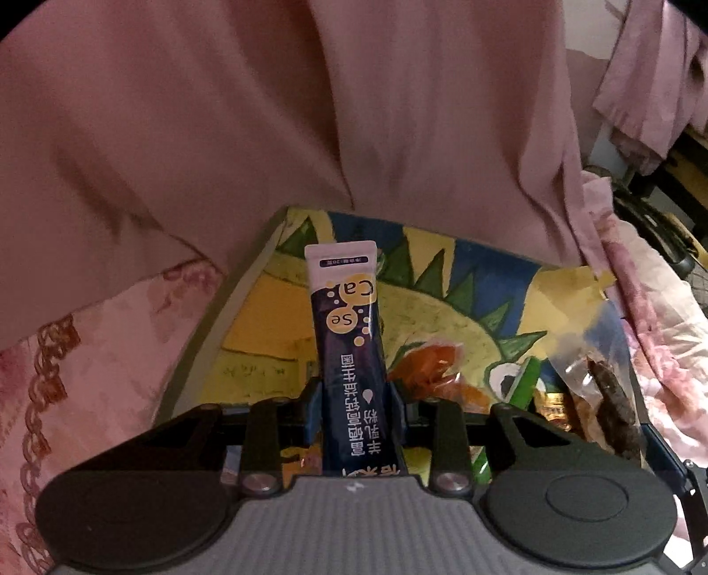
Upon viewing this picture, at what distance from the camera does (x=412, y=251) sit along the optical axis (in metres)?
0.318

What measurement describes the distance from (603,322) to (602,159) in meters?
0.493

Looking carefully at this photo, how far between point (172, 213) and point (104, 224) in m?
0.084

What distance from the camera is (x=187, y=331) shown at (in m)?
0.228

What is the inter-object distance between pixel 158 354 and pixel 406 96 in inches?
13.35

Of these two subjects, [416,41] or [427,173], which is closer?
[416,41]

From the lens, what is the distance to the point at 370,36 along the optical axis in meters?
0.228

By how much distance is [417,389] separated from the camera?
17.3 cm

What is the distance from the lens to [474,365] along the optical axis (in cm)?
25.1

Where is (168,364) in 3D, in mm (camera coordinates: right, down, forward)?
(-135, 41, 206)

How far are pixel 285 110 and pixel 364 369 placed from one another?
0.271 m

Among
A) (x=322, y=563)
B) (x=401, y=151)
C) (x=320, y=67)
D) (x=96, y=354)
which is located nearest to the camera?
(x=322, y=563)

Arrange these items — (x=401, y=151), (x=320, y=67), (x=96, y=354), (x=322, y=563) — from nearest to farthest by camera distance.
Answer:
(x=322, y=563) → (x=96, y=354) → (x=320, y=67) → (x=401, y=151)

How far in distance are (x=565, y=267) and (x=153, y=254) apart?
1.386ft

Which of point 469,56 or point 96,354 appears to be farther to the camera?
point 469,56

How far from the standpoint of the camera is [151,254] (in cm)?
26.7

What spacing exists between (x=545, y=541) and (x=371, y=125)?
35.3cm

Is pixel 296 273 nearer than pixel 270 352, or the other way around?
pixel 270 352

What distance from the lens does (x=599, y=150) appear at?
0.486 m

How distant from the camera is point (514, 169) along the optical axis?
34.5 centimetres

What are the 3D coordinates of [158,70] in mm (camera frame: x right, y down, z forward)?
(-166, -198, 183)

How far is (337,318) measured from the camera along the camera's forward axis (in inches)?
5.85

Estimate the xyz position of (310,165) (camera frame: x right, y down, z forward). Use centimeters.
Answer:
(-4.9, -15.3, 32.9)
